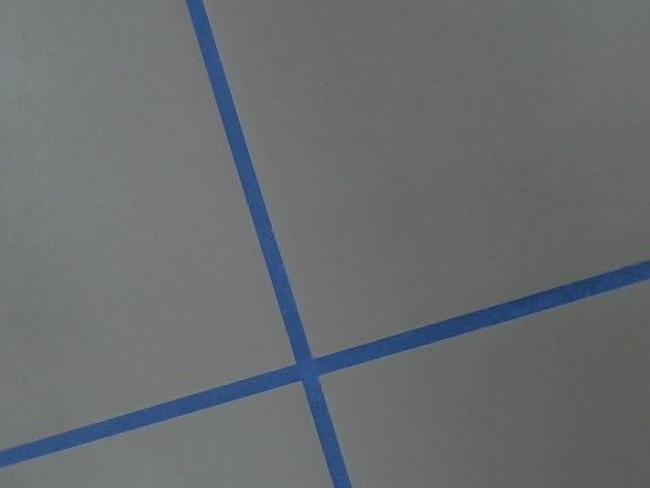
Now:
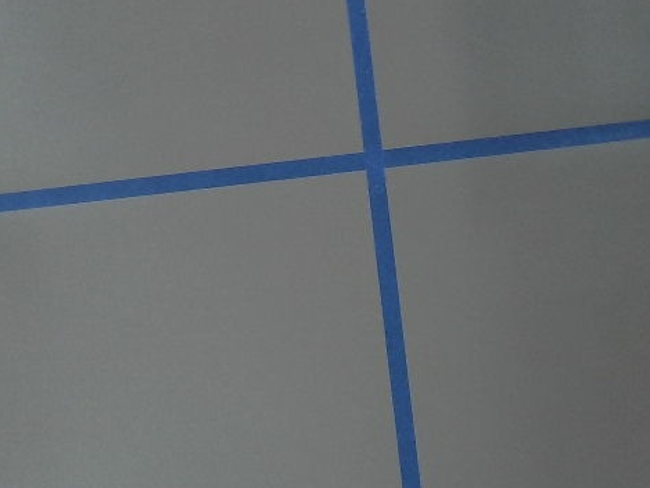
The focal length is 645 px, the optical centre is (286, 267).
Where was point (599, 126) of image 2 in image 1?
[516, 301]
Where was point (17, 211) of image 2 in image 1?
[7, 467]
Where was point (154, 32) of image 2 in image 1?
[94, 289]
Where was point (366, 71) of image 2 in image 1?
[285, 289]
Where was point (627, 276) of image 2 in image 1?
[575, 442]
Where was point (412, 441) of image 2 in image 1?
out of view
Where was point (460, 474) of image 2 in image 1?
out of view
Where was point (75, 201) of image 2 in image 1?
[53, 450]
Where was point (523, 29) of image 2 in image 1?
[423, 222]
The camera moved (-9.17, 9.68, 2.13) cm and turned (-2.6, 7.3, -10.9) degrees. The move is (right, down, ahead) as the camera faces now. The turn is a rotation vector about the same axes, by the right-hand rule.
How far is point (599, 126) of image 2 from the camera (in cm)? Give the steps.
In image 1: (516, 301)
Lens distortion: small
With the camera's turn undone = (516, 301) rotated by (2.6, -7.3, 10.9) degrees = (420, 305)
Parallax in x = 420 - 599 = -179 px
Pixels from centre = 420 - 286 = 134 px
Depth = (focal length × move right - pixels from centre × move ahead) / parallax = (645 × (-9.17) - 134 × 2.13) / (-179) = (-5914.65 - 285.42) / (-179) = -6200.07 / (-179) = 34.6 cm
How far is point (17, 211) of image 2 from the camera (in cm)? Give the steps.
In image 1: (7, 467)
Lens distortion: small
With the camera's turn undone = (7, 467) rotated by (2.6, -7.3, 10.9) degrees = (-125, 381)
Parallax in y = 381 - 211 = 170 px
Pixels from centre = 381 - 267 = 114 px
Depth = (focal length × move down - pixels from centre × move ahead) / parallax = (645 × 9.68 - 114 × 2.13) / 170 = (6243.6 - 242.82) / 170 = 6000.78 / 170 = 35.3 cm
